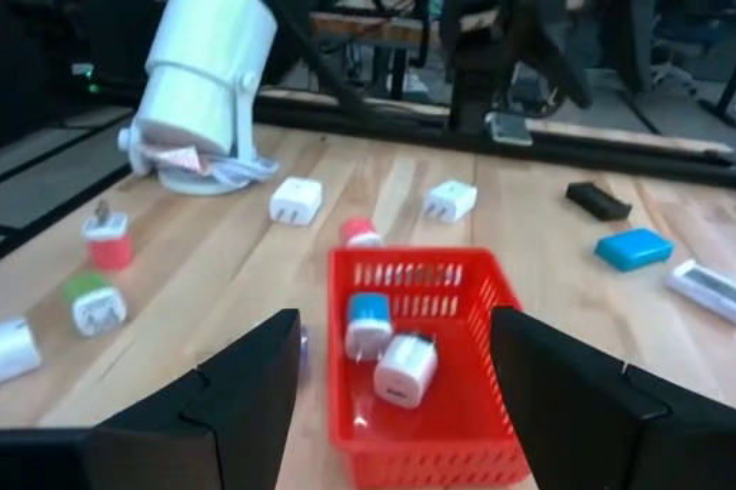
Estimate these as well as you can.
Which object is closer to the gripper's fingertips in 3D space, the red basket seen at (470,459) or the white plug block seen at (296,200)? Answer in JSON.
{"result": "red basket"}
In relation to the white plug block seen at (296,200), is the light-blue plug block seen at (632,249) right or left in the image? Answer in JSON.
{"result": "right"}
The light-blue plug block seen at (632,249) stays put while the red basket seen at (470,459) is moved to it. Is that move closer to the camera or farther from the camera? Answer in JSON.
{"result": "farther"}
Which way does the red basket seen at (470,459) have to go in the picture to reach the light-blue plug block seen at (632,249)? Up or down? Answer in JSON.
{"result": "up"}
